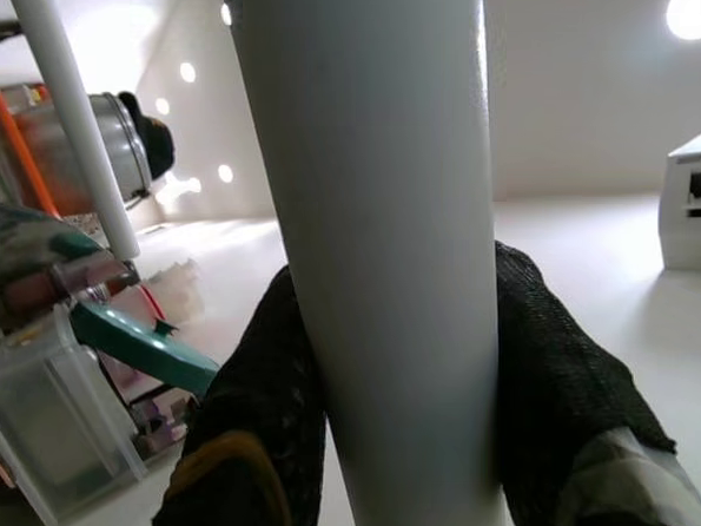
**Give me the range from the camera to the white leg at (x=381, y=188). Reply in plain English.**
It's about 0.055m away.

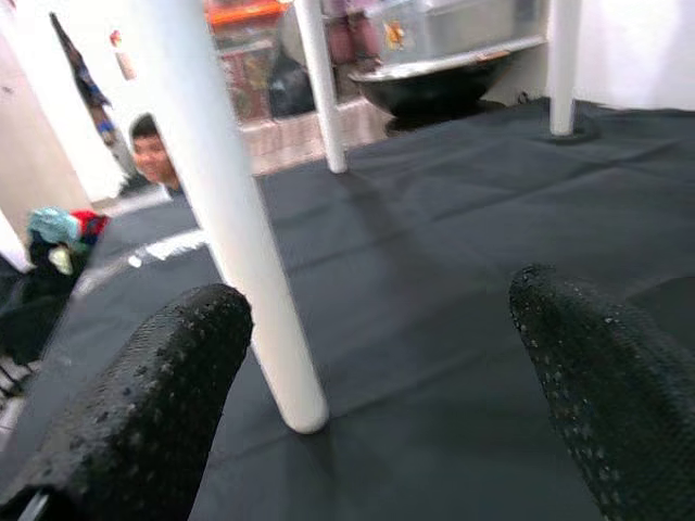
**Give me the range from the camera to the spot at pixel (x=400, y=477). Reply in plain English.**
It's about 0.224m away.

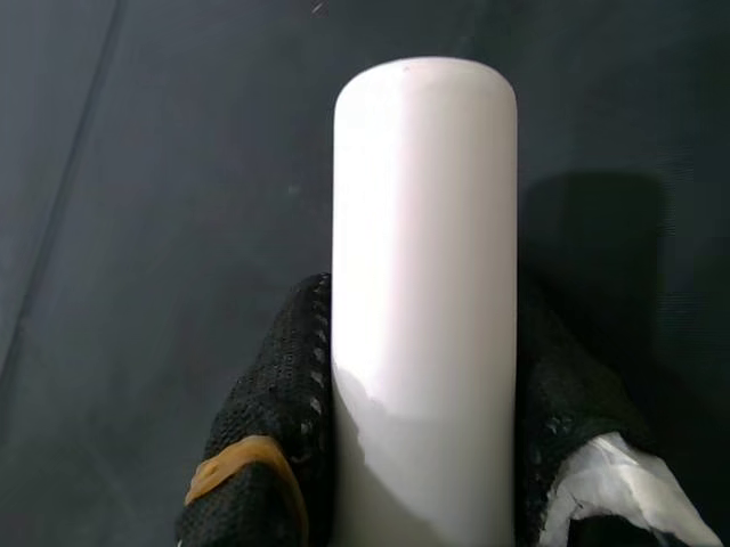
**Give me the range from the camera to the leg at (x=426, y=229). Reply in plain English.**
It's about 0.065m away.

